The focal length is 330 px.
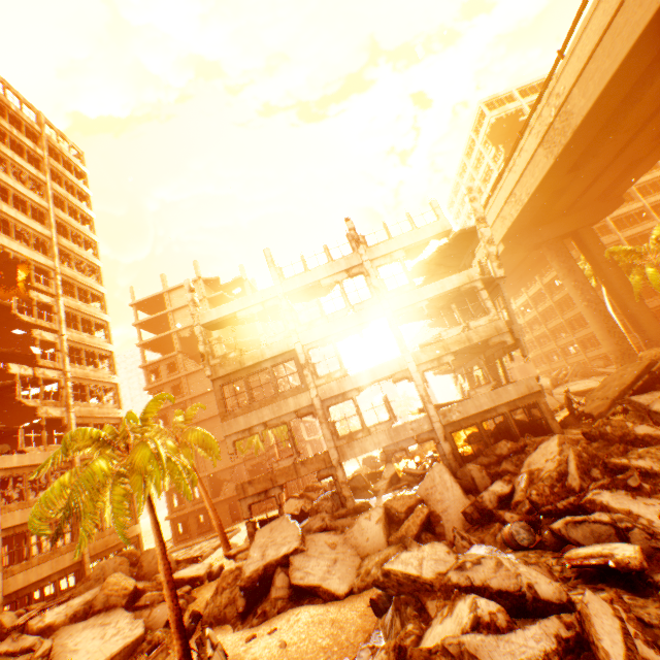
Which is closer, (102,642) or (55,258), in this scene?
(102,642)

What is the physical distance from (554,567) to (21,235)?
35.0 m

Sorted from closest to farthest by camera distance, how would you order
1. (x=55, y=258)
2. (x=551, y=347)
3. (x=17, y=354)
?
(x=17, y=354)
(x=55, y=258)
(x=551, y=347)

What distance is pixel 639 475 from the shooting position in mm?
7680

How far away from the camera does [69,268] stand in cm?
2816

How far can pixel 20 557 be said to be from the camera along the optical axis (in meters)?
25.7

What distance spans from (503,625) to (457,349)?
1273cm

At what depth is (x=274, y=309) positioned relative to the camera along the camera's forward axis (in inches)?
787

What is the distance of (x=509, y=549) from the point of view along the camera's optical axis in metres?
8.74

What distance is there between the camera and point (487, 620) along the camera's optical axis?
14.7ft

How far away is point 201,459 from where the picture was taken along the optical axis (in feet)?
128

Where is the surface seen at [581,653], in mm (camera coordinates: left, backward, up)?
(-2998, -3939, -3859)

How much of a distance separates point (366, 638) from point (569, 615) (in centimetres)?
576

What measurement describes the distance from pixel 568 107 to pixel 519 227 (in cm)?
1143

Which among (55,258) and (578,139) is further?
(55,258)

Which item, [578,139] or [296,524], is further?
[578,139]

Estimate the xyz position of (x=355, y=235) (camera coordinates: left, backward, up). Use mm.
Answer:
(-1421, -18562, 5308)

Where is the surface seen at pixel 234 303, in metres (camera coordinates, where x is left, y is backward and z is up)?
(5.33, -18.45, 1.47)

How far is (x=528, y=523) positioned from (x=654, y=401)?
593 centimetres

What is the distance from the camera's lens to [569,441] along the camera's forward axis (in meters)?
11.0

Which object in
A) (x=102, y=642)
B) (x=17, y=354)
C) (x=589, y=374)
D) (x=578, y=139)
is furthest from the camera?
(x=589, y=374)

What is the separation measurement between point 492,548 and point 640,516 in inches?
121

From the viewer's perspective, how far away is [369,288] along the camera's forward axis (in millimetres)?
17766
